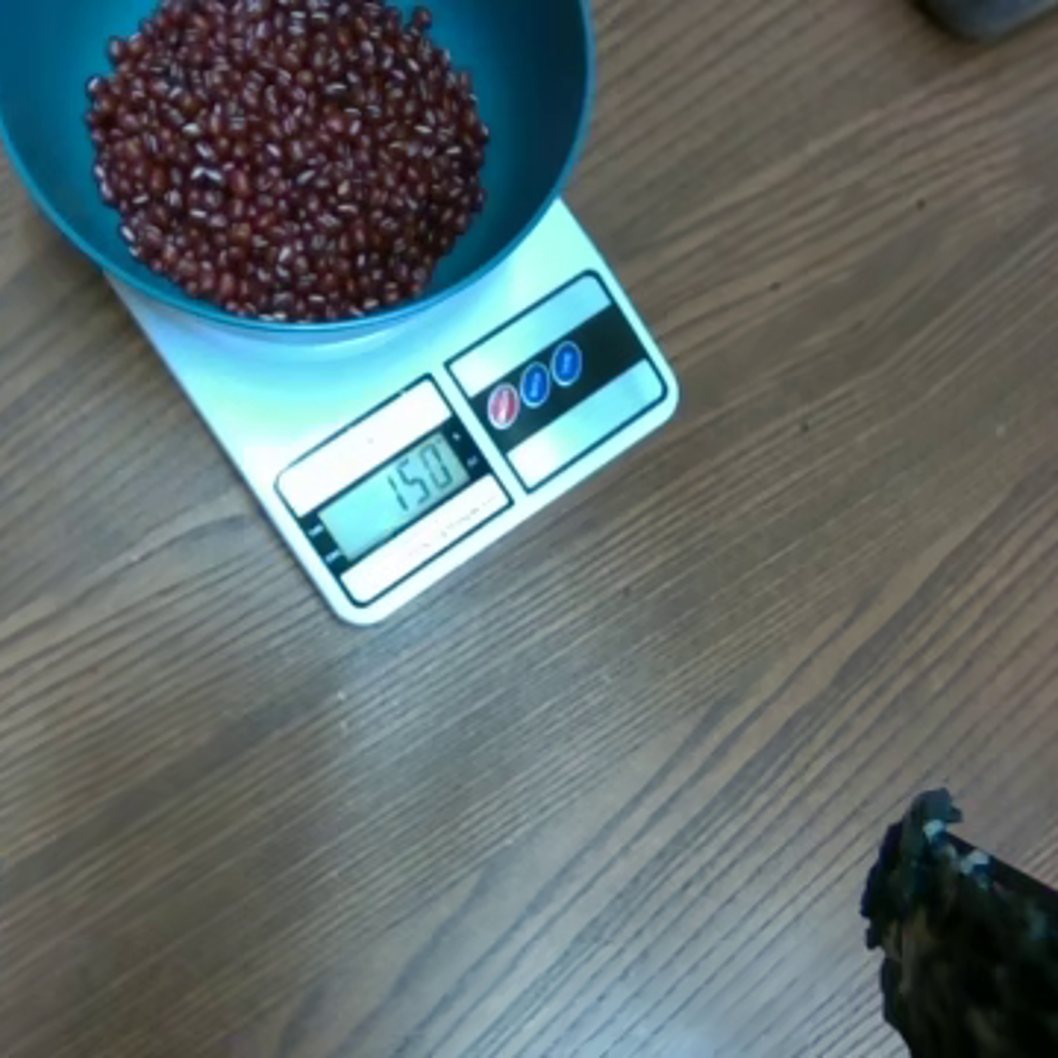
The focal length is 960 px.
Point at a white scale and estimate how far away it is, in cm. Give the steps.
Pixel: (415, 430)
Edges: (235, 462), (583, 230)
Apparent span = sqrt((583 - 235)**2 + (462 - 230)**2) = 418 px
Physical span ~ 15.1 cm
Depth = focal length * physical span / apparent span = 960 * 15.1 / 418 = 34.7 cm
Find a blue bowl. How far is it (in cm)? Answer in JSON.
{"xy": [24, 42], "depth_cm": 26.3}
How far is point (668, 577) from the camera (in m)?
0.36
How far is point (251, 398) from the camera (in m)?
0.33
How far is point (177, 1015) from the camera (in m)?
0.32
